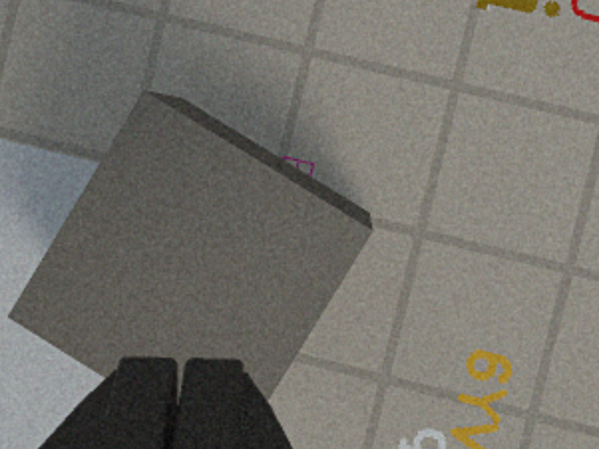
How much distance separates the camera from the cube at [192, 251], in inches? 8.0 in
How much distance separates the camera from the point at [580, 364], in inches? 9.8 in
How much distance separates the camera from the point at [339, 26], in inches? 9.7 in
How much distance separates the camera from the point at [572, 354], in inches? 9.8 in
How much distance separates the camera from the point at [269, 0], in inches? 9.7 in
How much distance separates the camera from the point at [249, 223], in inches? 8.0 in
